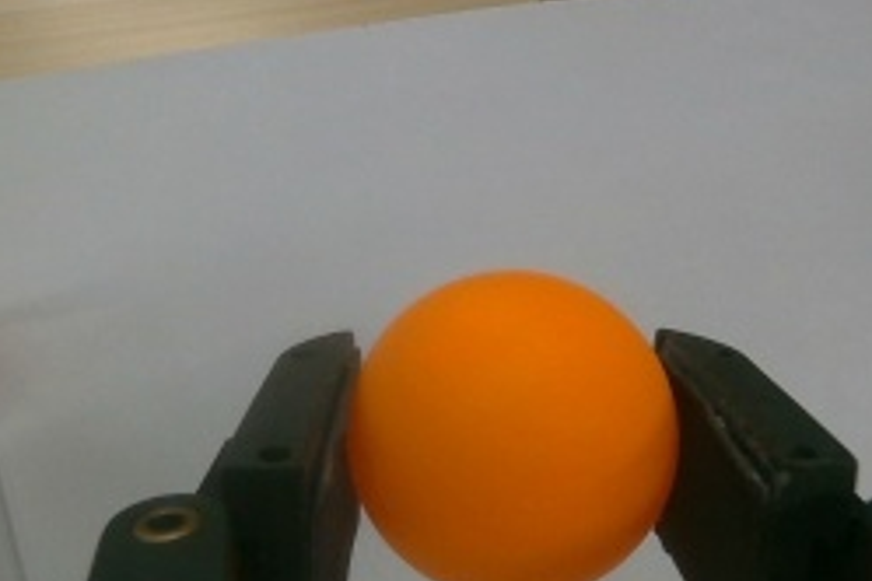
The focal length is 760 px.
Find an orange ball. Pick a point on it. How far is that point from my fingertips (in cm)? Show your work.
Where the fingertips would meet: pixel (496, 397), depth ~ 11.4 cm
Orange ball: pixel (516, 411), depth ~ 6.8 cm
Ahead = object depth - fingertip depth = 6.8 - 11.4 = -4.6 cm
Right of the fingertips ~ -0.2 cm
Down from the fingertips ~ -0.2 cm
Distance = sqrt(ahead**2 + right**2 + down**2) = sqrt((-4.6)**2 + (-0.2)**2 + (-0.2)**2) = 4.6 cm
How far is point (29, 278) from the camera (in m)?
0.222
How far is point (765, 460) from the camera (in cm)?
6.8
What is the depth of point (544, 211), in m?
0.282
